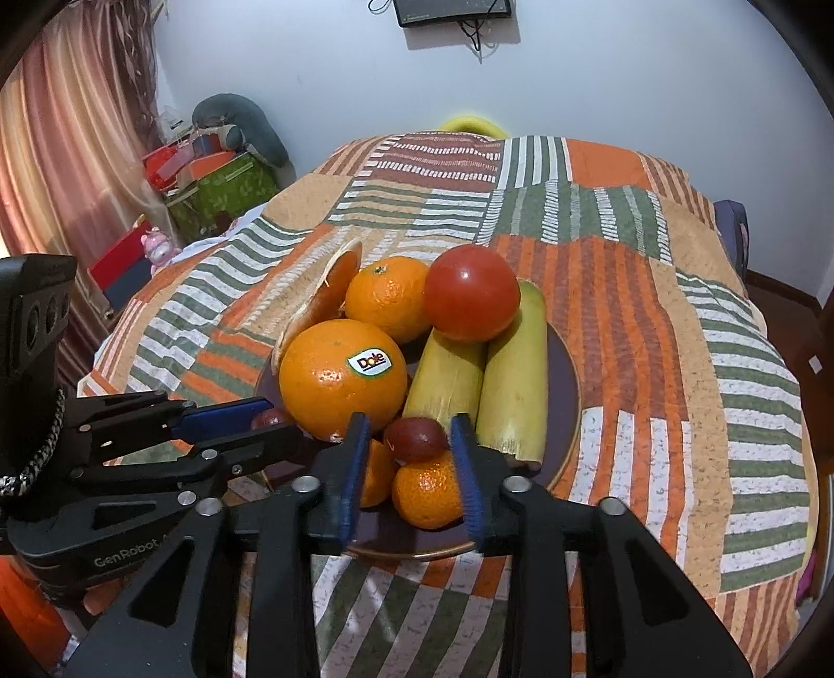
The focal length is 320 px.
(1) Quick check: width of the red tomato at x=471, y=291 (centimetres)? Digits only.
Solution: 4.7
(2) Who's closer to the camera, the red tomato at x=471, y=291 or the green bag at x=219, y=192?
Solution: red tomato
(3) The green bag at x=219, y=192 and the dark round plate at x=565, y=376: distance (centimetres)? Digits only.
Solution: 152.8
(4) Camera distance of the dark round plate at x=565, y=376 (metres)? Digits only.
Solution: 0.165
